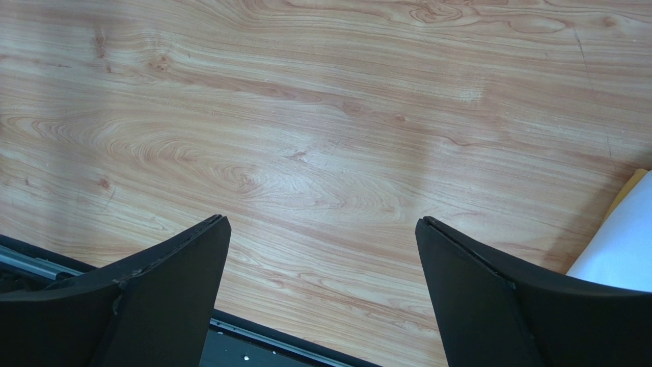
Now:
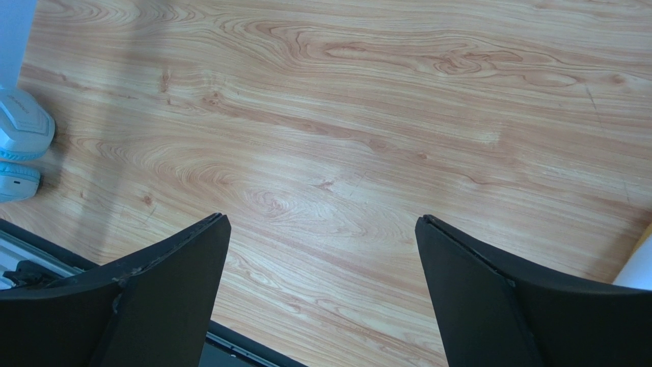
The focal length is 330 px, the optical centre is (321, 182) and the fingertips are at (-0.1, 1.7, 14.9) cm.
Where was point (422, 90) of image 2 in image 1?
[397, 44]
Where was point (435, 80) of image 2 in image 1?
[412, 30]
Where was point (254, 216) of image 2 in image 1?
[225, 194]
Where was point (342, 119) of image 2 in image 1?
[310, 80]
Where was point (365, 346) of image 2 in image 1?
[351, 314]
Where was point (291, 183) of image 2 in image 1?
[260, 156]
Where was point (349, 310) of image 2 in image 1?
[333, 281]
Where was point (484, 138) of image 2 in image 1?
[466, 95]
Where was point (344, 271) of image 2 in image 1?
[325, 244]
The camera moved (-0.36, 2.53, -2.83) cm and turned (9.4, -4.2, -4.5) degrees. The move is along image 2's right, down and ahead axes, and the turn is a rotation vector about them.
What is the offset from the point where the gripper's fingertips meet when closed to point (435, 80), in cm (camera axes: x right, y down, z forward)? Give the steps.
Match in image 1: (412, 30)
Lens distortion: small
Corrected for the turn = (412, 30) rotated by (-9.4, 4.2, 4.5) degrees = (442, 97)
Parallax in y = 97 - 80 = 17 px
Pixels from centre = 97 - 182 = -85 px
Depth = (focal length · move down - pixels from centre · move ahead) / parallax = (330 · 2.53 - (-85) · (-2.83)) / 17 = (834.9 - 240.55) / 17 = 594.35 / 17 = 35.0 cm
Right of the camera ≈ 12.2 cm
Down from the camera ≈ -10.9 cm
Offset = (right, down, depth) - fingertips = (12.2, -10.9, 35.0) - (-0.1, 1.7, 14.9) = (12.3, -12.6, 20.1) cm
Between the fingers? no
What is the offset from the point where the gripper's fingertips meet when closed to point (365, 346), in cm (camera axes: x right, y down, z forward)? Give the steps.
Match in image 1: (351, 314)
Lens distortion: small
Corrected for the turn = (351, 314) rotated by (-9.4, 4.2, 4.5) degrees = (366, 387)
Parallax in y = 387 - 346 = 41 px
Pixels from centre = 387 - 182 = 205 px
Depth = (focal length · move down - pixels from centre · move ahead) / parallax = (330 · 2.53 - 205 · (-2.83)) / 41 = (834.9 - (-580.15)) / 41 = 1415.05 / 41 = 34.5 cm
Right of the camera = (x - centre x) · depth / focal length = (365 - 321) · 34.5 / 330 = 4.6 cm
Down from the camera = (y - centre y) · depth / focal length = (346 - 182) · 34.5 / 330 = 17.1 cm
Offset = (right, down, depth) - fingertips = (4.6, 17.1, 34.5) - (-0.1, 1.7, 14.9) = (4.7, 15.4, 19.6) cm
Between the fingers? no
